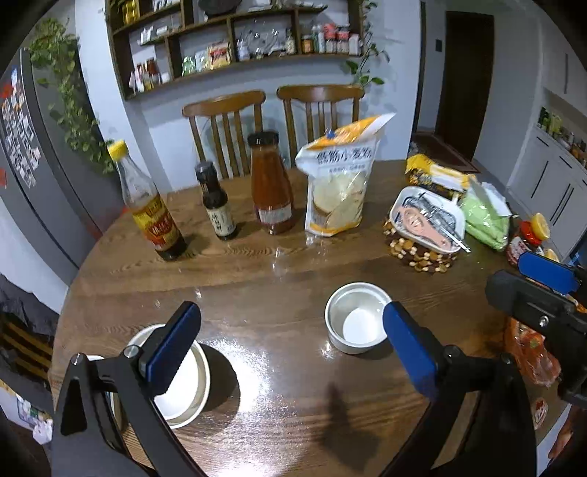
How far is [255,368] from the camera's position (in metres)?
0.263

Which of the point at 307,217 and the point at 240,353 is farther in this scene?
the point at 307,217

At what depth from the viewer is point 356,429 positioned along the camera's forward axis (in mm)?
196

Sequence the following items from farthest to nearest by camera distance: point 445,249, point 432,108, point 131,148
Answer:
point 432,108 > point 131,148 > point 445,249

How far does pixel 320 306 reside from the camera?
1.055ft

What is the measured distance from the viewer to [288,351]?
27.8 centimetres

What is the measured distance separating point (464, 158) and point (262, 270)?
3102 millimetres

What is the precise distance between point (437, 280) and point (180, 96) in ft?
4.708

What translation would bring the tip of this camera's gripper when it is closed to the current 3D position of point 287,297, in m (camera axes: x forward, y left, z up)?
(0.206, 0.011, -0.052)

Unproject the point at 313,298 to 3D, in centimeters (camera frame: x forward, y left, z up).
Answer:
(33.1, -2.8, -8.8)

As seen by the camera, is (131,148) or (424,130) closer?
(131,148)

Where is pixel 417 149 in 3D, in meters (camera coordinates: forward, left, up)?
(2.085, -1.366, 1.006)

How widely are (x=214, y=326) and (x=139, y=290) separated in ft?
0.620

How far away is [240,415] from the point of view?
0.216 meters

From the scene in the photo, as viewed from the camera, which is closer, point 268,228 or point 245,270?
point 245,270

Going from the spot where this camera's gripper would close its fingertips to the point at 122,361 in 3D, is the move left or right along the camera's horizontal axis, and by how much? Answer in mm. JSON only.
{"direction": "left", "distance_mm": 66}

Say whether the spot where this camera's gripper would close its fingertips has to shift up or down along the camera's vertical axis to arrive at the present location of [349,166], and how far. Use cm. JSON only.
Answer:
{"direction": "up", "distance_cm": 15.1}

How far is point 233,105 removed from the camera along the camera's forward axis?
94.0 centimetres

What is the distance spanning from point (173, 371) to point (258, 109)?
114.8 centimetres

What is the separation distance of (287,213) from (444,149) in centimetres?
301.4

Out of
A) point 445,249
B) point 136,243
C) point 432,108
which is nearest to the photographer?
point 445,249

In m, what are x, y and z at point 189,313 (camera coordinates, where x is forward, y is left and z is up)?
(0.101, 0.053, -0.037)

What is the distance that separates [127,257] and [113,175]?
1.072m

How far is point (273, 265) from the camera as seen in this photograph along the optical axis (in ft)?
1.241

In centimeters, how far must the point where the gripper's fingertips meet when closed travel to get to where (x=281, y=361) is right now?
18.9

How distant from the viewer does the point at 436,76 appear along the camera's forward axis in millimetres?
2035

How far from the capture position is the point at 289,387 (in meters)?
0.243
